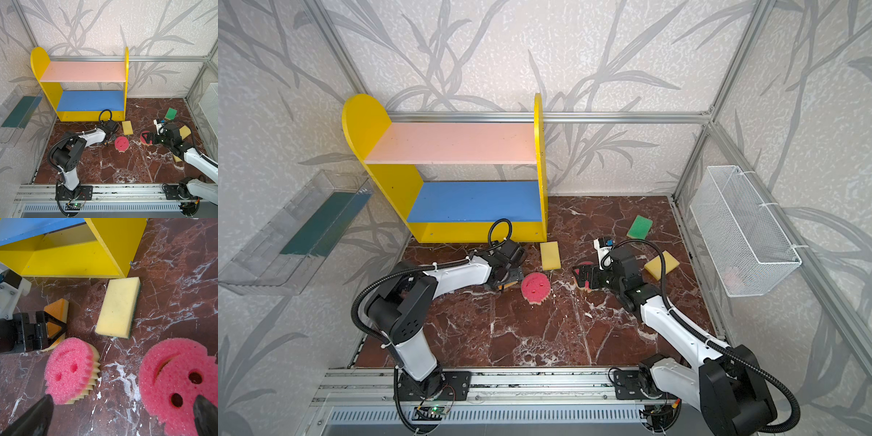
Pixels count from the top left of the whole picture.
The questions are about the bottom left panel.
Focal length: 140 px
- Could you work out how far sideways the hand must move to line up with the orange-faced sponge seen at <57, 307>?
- 16.0 cm to the left.
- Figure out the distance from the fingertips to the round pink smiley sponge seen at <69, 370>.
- 17.5 cm.
